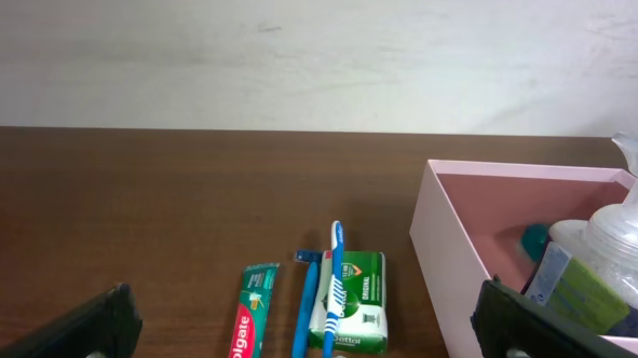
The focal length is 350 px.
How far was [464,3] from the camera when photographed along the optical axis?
533mm

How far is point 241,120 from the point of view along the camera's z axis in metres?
0.607

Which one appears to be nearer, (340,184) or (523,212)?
(523,212)

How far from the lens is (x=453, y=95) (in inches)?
23.91

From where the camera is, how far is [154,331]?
269 millimetres

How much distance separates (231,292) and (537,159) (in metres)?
0.529

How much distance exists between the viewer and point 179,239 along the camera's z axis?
1.187ft

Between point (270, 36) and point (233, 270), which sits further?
point (270, 36)

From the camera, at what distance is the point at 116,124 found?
59.5 cm

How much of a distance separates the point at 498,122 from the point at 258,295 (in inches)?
21.74

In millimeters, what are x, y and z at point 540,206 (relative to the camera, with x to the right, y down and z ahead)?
(230, 29, 368)

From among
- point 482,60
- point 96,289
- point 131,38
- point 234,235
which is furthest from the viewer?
point 482,60

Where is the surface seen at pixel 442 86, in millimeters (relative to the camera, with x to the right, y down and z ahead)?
(208, -157, 598)

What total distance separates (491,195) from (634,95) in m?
0.491

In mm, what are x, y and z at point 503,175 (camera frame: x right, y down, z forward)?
(181, -4, 348)

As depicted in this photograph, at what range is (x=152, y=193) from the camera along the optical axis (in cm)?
43.1

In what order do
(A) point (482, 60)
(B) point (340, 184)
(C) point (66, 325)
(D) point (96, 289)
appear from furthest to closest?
(A) point (482, 60) → (B) point (340, 184) → (D) point (96, 289) → (C) point (66, 325)

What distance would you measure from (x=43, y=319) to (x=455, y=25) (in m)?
0.622

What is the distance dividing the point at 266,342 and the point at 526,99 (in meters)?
0.597

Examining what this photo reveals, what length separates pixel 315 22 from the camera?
0.533 meters

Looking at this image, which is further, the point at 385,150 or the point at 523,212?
the point at 385,150

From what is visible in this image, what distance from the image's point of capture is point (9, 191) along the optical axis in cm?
41.8

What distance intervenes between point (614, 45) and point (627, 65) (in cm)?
4.9
